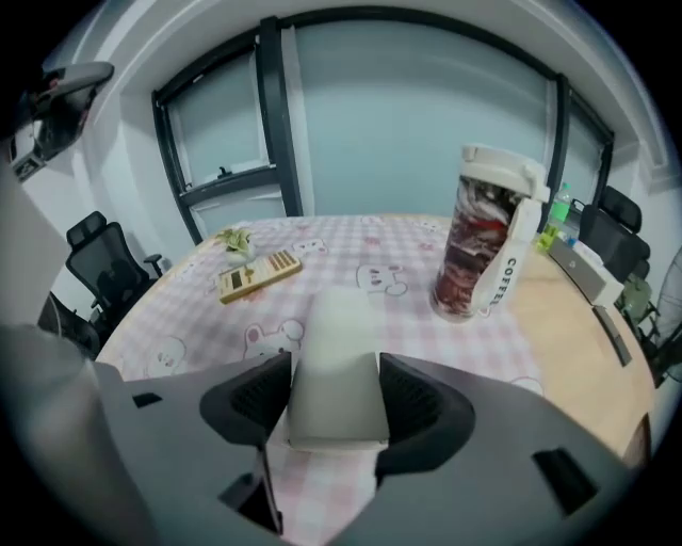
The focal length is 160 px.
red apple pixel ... not in this picture
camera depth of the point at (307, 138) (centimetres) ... 67.3
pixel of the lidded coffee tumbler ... (486, 236)
